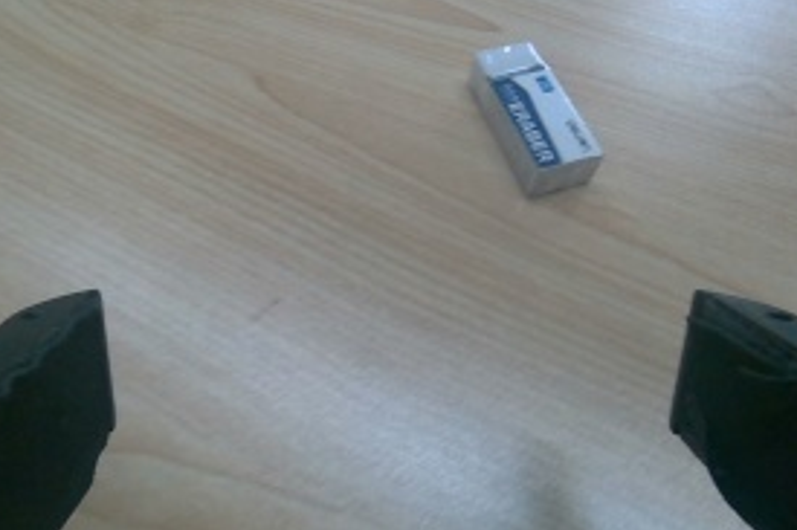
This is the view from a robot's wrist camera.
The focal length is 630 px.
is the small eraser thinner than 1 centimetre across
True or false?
false
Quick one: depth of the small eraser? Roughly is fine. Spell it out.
fifteen centimetres
